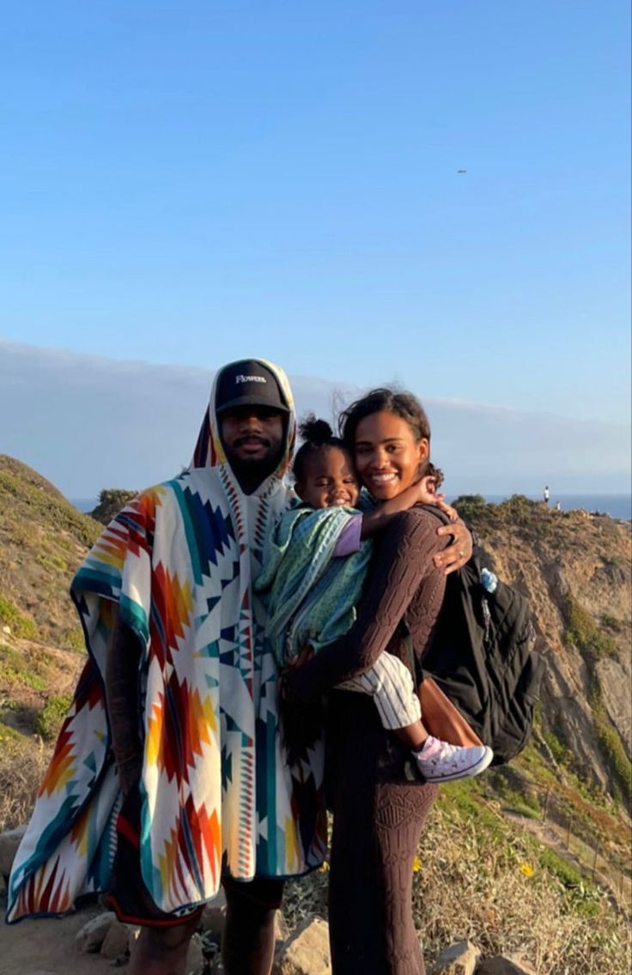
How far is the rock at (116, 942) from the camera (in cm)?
316.8
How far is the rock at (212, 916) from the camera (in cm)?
325.4
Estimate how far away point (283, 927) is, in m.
3.260
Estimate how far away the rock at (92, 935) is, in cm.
324.6
